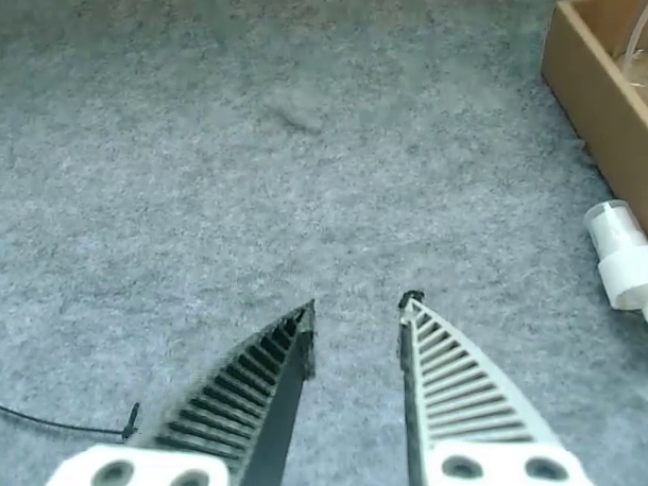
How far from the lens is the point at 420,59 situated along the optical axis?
0.900 ft

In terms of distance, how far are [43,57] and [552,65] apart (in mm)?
311

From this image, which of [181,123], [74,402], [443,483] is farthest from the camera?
[181,123]

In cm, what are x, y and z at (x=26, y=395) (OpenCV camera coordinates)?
(-12.2, 6.2, 19.7)

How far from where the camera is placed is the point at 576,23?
0.215 metres

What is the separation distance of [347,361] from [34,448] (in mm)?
126

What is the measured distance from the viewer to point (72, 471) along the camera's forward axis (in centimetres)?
7.4

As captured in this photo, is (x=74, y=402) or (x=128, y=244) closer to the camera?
(x=74, y=402)

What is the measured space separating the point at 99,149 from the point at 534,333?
0.238 meters

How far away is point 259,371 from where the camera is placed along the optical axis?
107 mm

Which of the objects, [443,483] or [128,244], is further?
[128,244]

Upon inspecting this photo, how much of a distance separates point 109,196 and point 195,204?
4.7 cm

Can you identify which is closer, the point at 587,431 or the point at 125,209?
the point at 587,431

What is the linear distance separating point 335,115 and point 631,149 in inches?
5.46

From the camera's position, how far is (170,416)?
0.092m

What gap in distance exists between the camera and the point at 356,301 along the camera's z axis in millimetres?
201

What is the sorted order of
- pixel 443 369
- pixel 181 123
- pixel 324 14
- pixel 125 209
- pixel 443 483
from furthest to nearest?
pixel 324 14, pixel 181 123, pixel 125 209, pixel 443 369, pixel 443 483

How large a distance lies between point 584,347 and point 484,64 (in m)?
0.163

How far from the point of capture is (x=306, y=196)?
0.763ft

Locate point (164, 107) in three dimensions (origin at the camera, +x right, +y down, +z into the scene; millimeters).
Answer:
(-92, -78, 279)

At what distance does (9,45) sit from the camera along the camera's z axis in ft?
1.087

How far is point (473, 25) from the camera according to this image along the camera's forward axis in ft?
0.931

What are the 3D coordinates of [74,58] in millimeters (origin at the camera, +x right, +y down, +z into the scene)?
(-161, -119, 313)
